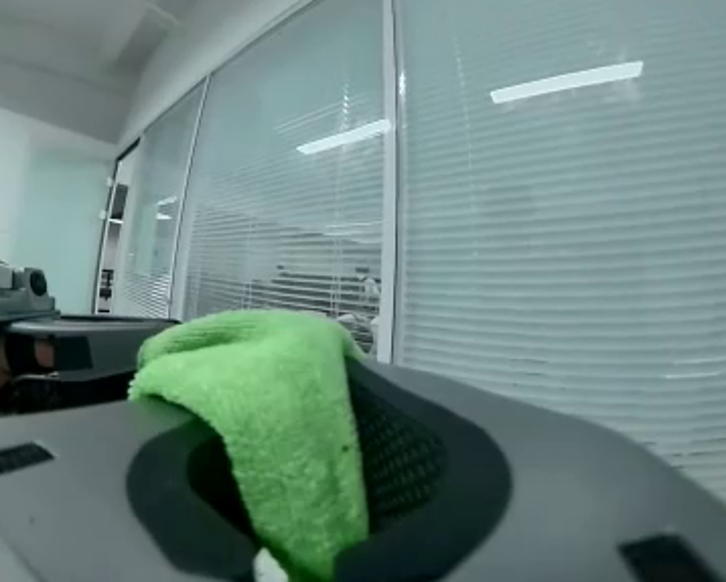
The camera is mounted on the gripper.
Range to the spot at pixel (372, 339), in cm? 71.6 centimeters.
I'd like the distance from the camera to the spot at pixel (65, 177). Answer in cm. 203.9 centimeters.
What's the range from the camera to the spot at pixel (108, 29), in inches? 62.6 inches.
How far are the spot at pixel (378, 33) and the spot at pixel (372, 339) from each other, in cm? 82.9 centimeters.
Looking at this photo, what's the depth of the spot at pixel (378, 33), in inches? 26.4 inches.
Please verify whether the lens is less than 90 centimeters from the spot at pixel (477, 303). Yes.
